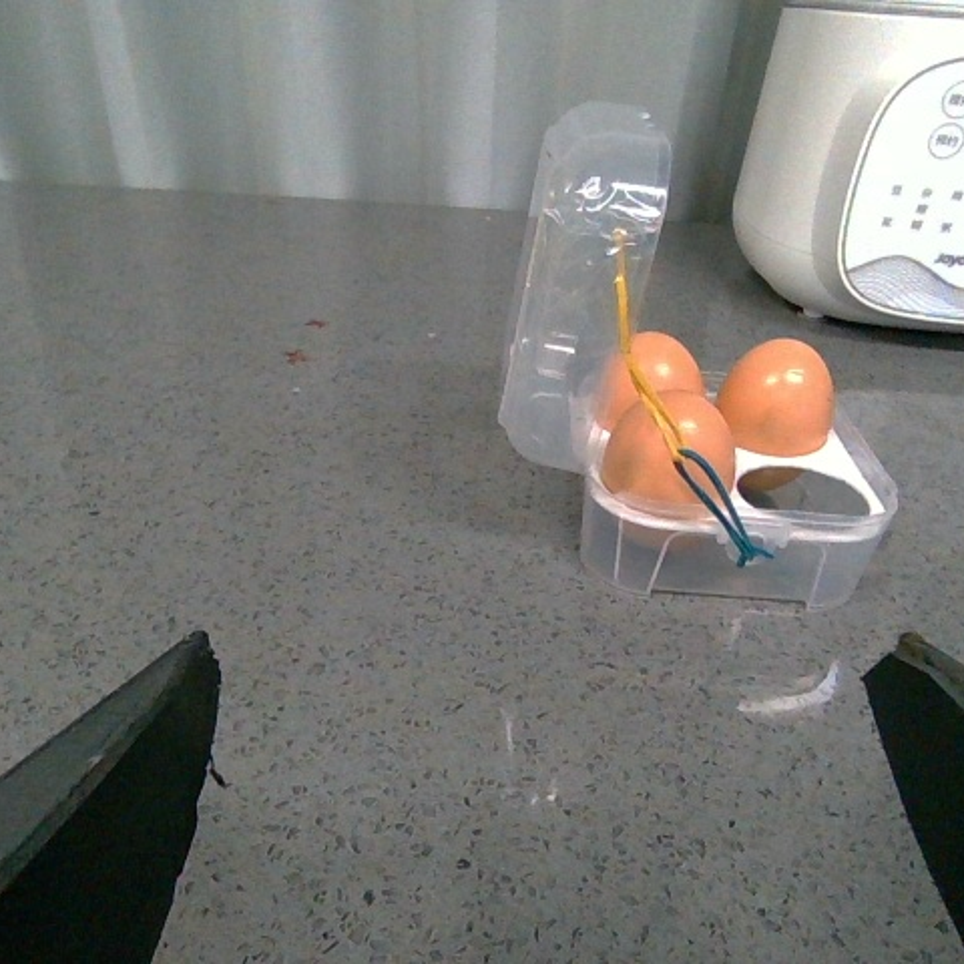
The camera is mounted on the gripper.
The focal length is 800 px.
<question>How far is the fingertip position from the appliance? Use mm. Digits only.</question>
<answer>428</answer>
